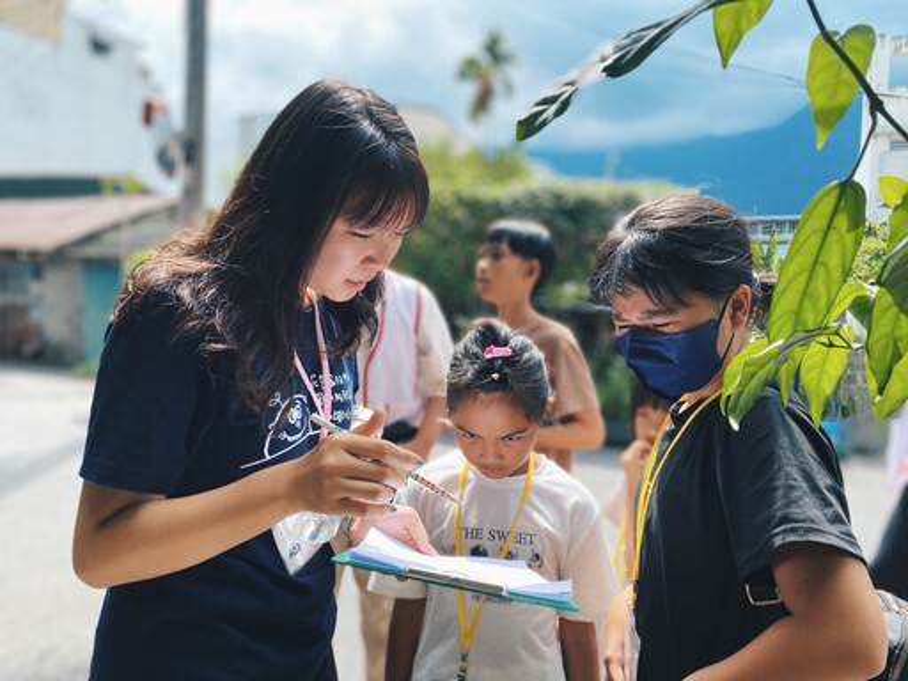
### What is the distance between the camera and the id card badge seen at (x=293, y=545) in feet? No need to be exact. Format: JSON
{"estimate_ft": 5}

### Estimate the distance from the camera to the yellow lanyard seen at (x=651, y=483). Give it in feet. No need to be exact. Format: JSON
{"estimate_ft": 5}

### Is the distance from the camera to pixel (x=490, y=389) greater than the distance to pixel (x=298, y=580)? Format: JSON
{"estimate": true}

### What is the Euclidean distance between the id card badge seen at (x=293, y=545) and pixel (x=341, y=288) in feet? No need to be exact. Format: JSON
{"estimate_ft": 1}

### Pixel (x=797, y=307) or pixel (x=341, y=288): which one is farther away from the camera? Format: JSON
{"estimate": "pixel (x=341, y=288)"}

